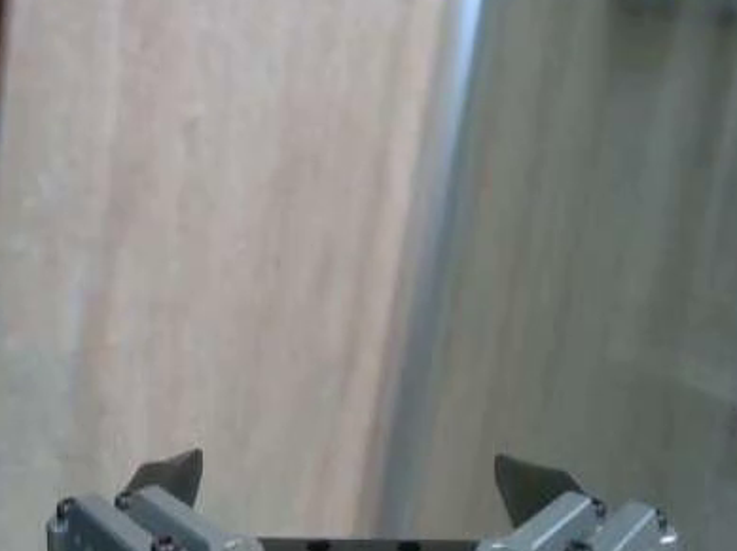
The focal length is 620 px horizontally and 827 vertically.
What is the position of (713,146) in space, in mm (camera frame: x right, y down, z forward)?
(323, -91, 609)

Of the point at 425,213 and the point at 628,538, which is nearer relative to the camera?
the point at 628,538

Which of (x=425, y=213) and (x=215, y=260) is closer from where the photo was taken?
(x=215, y=260)

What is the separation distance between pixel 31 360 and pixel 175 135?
14.8 cm

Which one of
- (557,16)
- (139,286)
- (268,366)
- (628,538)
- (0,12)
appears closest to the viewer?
(628,538)

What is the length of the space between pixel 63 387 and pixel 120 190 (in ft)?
0.342

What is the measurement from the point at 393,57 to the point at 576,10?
0.660 ft

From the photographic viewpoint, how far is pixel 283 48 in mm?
503

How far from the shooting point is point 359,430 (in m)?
0.726

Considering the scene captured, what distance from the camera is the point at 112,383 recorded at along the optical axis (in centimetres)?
42.5

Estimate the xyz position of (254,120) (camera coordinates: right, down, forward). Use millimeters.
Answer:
(-92, -94, 491)

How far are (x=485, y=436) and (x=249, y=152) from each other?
376 mm

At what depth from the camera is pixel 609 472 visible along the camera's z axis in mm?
648

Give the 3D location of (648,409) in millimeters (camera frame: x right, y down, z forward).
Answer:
(273, 99, 631)

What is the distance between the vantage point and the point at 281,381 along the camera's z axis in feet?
1.915

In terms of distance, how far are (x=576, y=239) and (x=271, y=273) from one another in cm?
32.7

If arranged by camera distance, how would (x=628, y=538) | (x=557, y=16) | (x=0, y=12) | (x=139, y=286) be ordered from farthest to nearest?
(x=557, y=16) > (x=139, y=286) > (x=0, y=12) > (x=628, y=538)

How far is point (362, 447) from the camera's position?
0.737 m

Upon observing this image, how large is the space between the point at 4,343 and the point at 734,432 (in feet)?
1.990

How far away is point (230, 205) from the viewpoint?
486 mm

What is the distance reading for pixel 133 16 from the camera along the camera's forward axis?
38.4 cm

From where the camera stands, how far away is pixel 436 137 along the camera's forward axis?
2.328 ft

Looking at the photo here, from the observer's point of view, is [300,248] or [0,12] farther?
[300,248]
